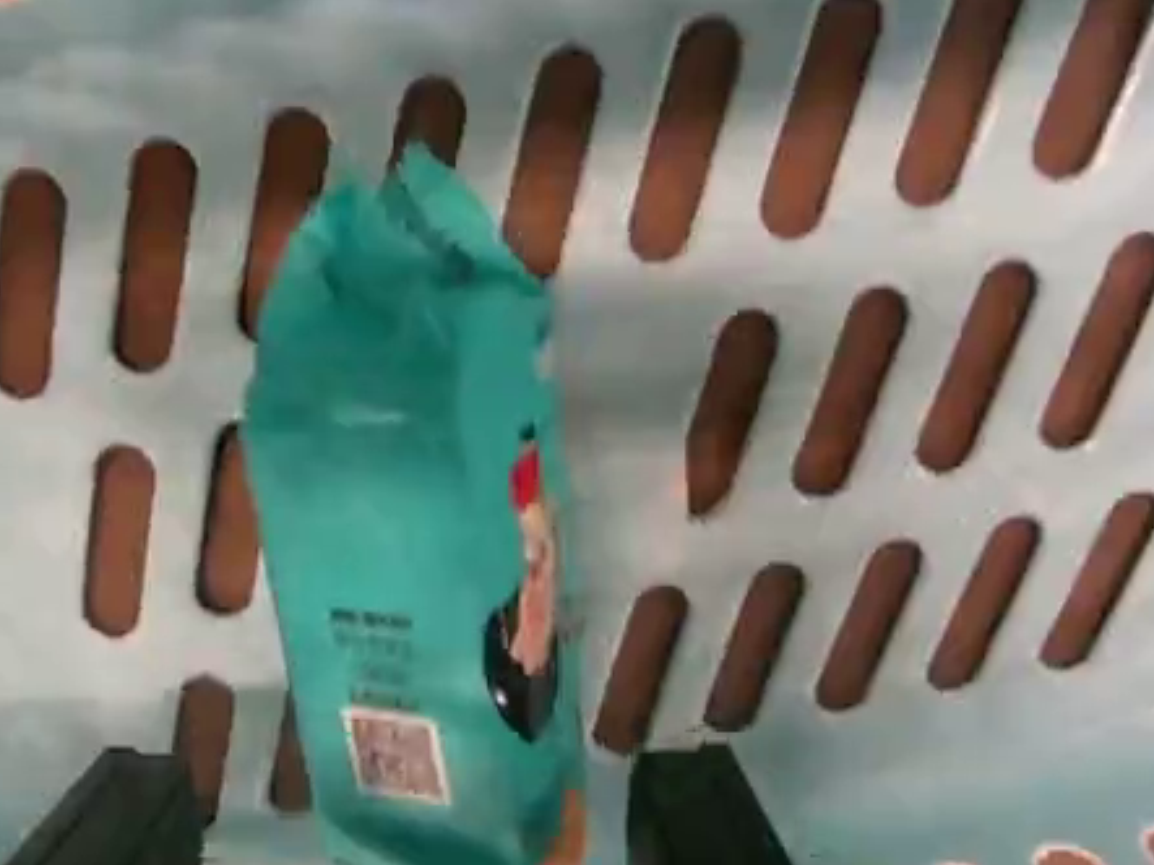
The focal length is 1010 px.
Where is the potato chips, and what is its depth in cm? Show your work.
Pixel: (415, 571)
Opposite edges: (264, 564), (559, 533)
Apparent size = √((559 - 264)² + (564 - 533)²) = 297 px
Physical size ≈ 4.2 cm
Depth = focal length · physical size / apparent size = 1010 · 4.2 / 297 = 14.3 cm
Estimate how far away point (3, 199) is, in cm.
15.7
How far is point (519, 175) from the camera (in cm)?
15.8
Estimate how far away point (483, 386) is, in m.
0.131
